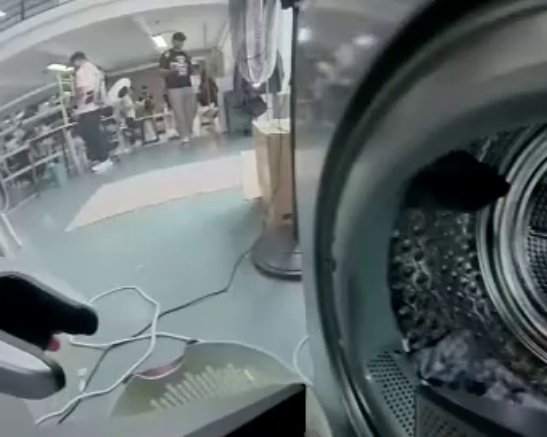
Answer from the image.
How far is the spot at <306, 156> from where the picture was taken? 23.6 cm
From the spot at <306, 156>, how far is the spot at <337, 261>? 10.6 cm
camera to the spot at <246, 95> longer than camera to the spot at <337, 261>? Yes
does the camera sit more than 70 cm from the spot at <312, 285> No
